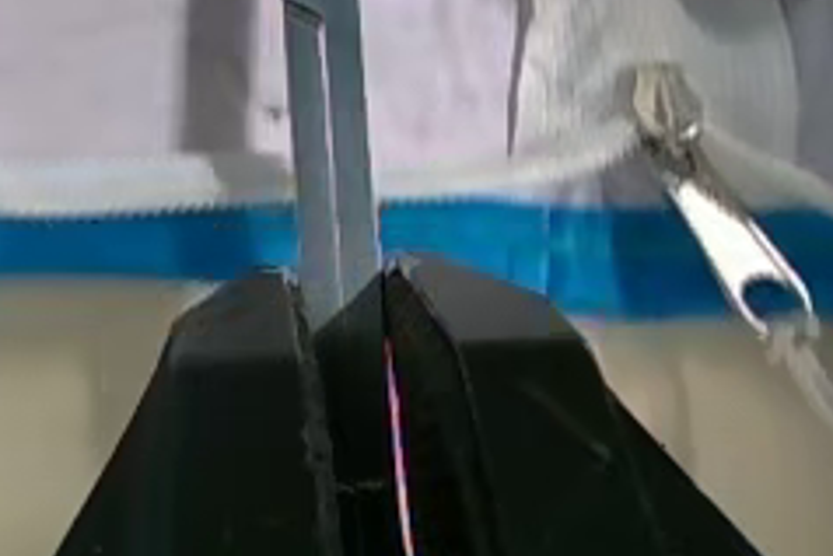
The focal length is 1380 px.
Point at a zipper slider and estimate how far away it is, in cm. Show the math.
Location: (670, 113)
Edge pixels: (637, 68), (780, 317)
Size in the image = sqrt((780 - 637)**2 + (317 - 68)**2) = 287 px
Physical size ~ 2.8 cm
Depth = focal length * physical size / size in the image = 1380 * 2.8 / 287 = 13.5 cm
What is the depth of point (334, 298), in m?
0.100
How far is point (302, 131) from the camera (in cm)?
10.6
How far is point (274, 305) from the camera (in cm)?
8.8
